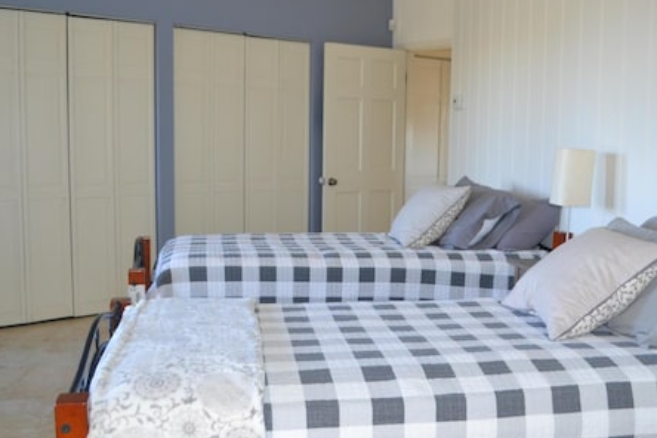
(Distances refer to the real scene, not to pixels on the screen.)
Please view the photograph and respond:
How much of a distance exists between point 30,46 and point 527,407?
3.85 metres

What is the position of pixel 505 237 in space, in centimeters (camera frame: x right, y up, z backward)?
(85, -9, -298)

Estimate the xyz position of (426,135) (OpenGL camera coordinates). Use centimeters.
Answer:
(89, 76, -565)

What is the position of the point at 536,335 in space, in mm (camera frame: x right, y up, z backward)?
(623, -347, -1877)

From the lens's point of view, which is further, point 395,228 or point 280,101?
point 280,101

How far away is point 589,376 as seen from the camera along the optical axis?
62.4 inches

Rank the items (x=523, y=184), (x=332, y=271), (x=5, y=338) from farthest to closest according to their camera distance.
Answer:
(x=5, y=338) > (x=523, y=184) > (x=332, y=271)

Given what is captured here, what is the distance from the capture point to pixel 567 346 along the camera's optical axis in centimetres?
177

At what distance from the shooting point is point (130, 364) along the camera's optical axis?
1.55 m

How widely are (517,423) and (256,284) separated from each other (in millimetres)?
1454

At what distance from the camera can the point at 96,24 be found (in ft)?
14.1

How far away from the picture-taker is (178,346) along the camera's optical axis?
5.44 feet

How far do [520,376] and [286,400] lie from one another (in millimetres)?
581

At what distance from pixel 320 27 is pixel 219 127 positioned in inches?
46.8

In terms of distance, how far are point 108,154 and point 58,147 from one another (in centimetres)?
32

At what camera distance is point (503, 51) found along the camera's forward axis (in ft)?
11.7

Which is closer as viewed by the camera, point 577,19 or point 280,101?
point 577,19

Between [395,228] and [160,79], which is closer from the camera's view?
[395,228]

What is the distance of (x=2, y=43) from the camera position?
13.3ft

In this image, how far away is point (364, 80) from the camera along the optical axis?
5.17 meters

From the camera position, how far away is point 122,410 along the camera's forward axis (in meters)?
1.40

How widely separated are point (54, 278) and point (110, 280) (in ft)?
1.18

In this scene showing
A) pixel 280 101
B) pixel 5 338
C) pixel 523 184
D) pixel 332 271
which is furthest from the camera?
pixel 280 101
